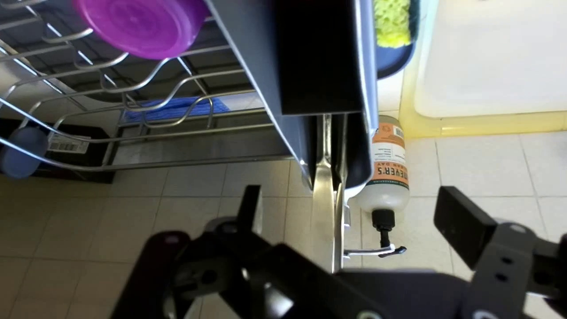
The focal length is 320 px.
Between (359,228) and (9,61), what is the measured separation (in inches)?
17.73

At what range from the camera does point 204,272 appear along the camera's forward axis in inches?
4.45

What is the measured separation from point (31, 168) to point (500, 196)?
56.8 cm

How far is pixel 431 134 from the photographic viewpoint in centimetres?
47.7

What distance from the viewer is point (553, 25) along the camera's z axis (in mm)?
352

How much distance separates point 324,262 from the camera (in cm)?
27.5

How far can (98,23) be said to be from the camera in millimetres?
156

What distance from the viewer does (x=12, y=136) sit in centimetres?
33.8

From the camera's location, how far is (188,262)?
105 mm

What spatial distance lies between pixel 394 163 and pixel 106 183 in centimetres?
48.1

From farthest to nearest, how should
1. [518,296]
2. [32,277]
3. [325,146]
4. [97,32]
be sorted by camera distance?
1. [32,277]
2. [325,146]
3. [97,32]
4. [518,296]

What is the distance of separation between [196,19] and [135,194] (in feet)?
1.516

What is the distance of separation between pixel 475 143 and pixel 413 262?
19.5cm

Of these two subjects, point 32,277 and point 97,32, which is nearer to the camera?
point 97,32

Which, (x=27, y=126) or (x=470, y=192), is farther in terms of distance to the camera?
(x=470, y=192)

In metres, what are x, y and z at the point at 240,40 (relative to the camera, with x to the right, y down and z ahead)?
(-0.019, -0.050, 0.136)

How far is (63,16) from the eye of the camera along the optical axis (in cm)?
27.7

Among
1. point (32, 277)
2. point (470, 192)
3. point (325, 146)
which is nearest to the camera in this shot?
point (325, 146)

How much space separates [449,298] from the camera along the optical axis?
0.277 ft

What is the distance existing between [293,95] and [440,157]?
1.170ft

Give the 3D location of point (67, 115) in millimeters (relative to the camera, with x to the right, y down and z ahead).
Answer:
(-278, -57, 414)

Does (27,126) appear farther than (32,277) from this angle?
No

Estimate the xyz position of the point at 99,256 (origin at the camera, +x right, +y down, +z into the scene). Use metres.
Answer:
(-0.295, 0.152, 0.514)
